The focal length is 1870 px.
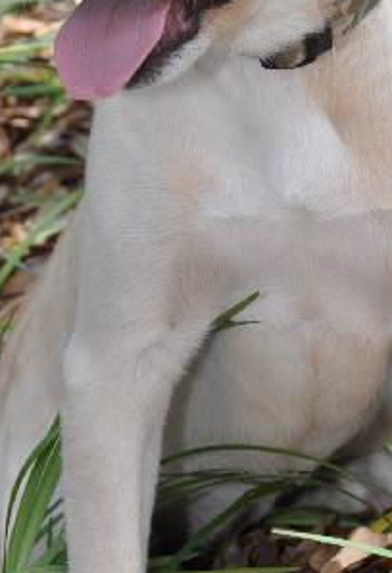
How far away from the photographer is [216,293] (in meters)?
2.79

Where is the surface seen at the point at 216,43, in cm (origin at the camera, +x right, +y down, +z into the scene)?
(3, -34, 263)

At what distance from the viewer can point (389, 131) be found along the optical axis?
8.93 feet

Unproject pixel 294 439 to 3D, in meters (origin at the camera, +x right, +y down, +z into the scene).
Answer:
(0.16, 0.25, 3.07)

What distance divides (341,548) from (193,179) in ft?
3.00

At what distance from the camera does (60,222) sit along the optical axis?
4.43m

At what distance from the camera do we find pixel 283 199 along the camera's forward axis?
269cm

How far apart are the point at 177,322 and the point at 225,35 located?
46cm

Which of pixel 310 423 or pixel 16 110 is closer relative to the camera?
pixel 310 423

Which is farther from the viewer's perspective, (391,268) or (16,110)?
(16,110)

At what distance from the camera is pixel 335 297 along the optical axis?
2803 mm

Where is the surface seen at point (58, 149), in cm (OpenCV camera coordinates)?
(-35, -35, 471)

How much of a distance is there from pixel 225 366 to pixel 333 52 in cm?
55

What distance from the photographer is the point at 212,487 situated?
322cm

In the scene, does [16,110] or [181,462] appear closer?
[181,462]

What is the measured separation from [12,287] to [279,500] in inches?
46.5

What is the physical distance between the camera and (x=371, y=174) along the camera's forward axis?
271cm

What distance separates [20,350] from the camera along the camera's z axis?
131 inches

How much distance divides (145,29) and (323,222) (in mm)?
416

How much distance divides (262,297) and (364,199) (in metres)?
0.23

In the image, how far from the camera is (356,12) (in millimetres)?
2713
